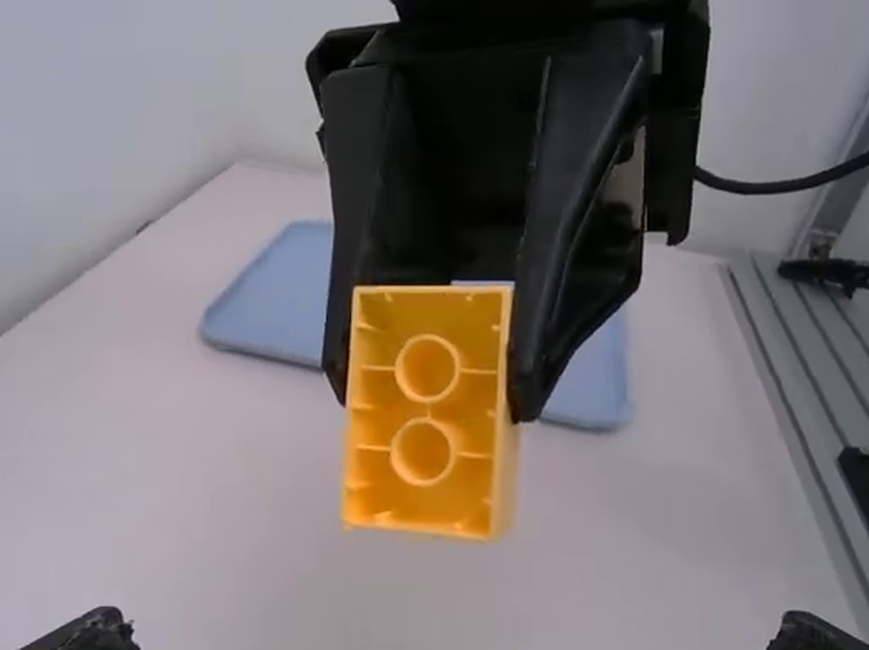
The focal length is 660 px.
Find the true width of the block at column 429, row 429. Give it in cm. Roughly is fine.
3 cm.

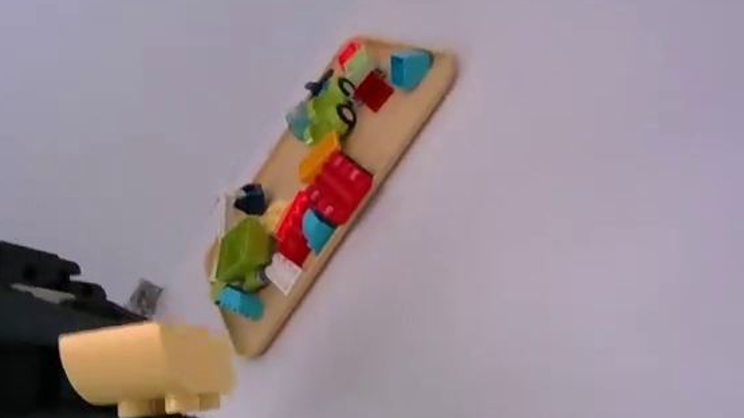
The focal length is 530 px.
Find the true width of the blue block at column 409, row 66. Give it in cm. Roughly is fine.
4 cm.

